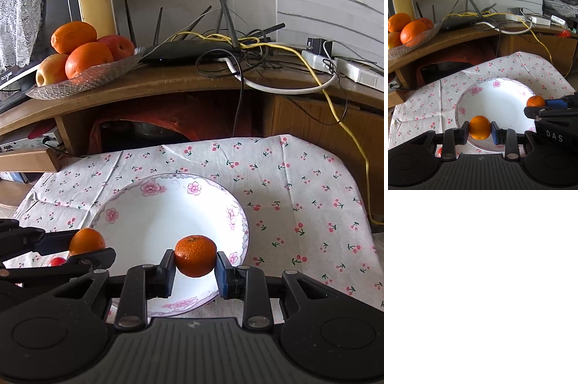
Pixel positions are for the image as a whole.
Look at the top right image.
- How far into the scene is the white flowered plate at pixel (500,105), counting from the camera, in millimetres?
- Depth: 256 millimetres.
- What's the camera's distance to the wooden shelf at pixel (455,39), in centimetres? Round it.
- Depth: 27 centimetres.
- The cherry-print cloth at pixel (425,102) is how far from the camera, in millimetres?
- Maybe 295 millimetres.
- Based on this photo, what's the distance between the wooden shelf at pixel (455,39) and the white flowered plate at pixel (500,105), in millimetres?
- I get 217 millimetres.
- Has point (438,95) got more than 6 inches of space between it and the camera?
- Yes.
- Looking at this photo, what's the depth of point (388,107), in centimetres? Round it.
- Its depth is about 29 centimetres.
